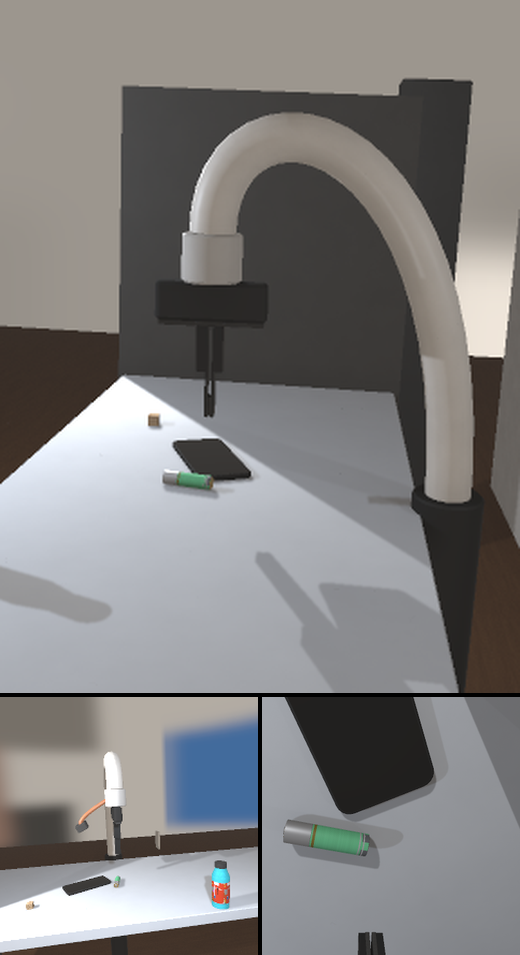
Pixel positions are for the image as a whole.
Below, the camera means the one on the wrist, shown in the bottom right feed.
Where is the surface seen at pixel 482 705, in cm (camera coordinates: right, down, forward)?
(6.2, -8.2, 19.4)

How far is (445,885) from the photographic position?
0.257 meters

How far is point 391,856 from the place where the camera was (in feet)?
0.772

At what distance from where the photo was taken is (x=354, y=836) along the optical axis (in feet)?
0.677

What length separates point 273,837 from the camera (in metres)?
0.211

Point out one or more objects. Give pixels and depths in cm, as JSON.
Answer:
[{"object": "battery", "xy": [325, 838], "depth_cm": 19.9}]

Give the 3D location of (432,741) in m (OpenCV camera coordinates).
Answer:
(0.029, -0.061, 0.199)

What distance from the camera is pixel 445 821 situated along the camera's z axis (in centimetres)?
22.8

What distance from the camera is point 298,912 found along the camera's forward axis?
0.809ft

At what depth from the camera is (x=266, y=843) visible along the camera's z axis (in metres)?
0.212

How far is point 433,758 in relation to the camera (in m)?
0.204

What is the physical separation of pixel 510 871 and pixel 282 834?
20.4cm
